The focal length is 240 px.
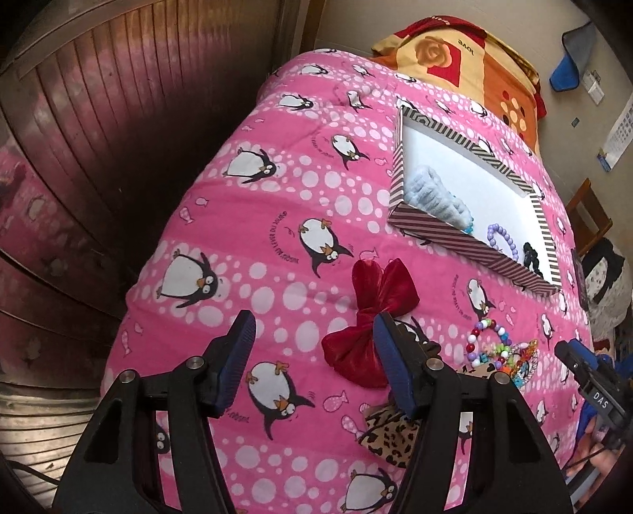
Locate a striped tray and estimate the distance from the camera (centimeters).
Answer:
(446, 229), 21.6 centimeters

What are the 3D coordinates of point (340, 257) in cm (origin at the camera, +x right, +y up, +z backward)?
(2.4, 0.1, -21.3)

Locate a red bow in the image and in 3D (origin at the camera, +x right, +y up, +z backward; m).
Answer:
(367, 316), at (0.040, -0.042, -0.174)

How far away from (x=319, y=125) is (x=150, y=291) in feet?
0.884

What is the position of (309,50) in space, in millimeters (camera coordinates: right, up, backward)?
(-12, 687, -583)

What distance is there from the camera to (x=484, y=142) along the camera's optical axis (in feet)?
1.230

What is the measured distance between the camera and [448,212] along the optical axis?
21.0 centimetres

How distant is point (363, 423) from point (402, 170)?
0.237 m

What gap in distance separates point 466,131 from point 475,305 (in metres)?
0.368

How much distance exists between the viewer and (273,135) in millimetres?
255

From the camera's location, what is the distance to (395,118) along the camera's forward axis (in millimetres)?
323

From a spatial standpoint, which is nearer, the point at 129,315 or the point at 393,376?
the point at 393,376

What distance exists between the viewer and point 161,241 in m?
0.193

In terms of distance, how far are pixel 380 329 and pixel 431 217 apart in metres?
0.148

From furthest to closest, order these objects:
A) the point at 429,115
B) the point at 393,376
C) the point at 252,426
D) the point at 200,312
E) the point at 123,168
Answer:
the point at 429,115 > the point at 123,168 > the point at 200,312 > the point at 252,426 > the point at 393,376

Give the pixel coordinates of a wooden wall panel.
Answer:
[99,138]

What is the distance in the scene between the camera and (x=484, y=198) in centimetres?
30.6

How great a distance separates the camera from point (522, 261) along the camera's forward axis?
0.888 ft

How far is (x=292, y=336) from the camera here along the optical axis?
0.177 meters

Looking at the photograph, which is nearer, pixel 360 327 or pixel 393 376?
pixel 393 376
